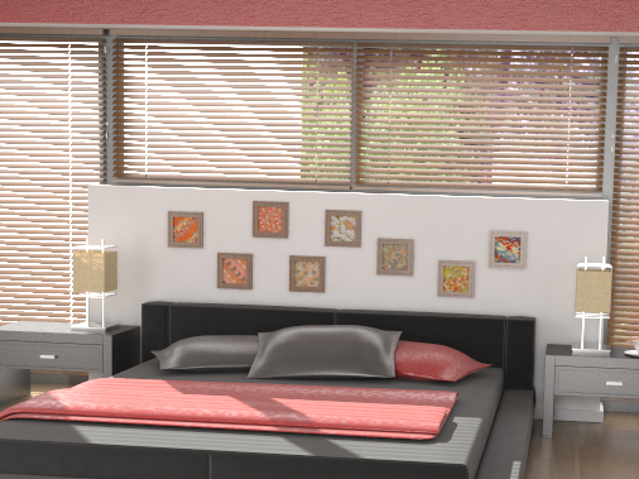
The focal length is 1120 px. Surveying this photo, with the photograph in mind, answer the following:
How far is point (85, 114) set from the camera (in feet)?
22.2

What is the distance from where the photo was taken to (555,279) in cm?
595

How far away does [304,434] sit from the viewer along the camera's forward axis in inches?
168

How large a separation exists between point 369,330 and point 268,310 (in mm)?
765

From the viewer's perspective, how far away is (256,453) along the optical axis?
3.96 meters

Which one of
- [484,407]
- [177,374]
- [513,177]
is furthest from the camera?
[513,177]

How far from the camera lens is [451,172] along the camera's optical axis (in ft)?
20.7

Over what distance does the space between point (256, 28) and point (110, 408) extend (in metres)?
2.72

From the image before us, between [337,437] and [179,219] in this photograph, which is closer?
[337,437]

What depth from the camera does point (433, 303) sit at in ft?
20.0

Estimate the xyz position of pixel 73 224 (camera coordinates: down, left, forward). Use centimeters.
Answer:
(-8, 145, 690)

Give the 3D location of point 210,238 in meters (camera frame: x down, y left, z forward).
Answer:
(0.00, 0.60, 6.36)

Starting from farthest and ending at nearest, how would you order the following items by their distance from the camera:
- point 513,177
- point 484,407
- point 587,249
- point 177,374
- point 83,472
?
point 513,177
point 587,249
point 177,374
point 484,407
point 83,472

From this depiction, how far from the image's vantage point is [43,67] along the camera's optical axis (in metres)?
6.89

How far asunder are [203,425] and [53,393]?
0.80 m

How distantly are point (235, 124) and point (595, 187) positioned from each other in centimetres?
209

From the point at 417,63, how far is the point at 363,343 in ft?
5.82

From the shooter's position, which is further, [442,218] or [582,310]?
[442,218]

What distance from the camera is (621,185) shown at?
6.11m

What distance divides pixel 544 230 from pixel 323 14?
66.8 inches

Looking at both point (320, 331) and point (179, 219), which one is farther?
point (179, 219)

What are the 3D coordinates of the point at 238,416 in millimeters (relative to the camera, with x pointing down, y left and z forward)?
(684, 313, 4362)

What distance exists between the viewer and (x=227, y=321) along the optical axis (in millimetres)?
6167
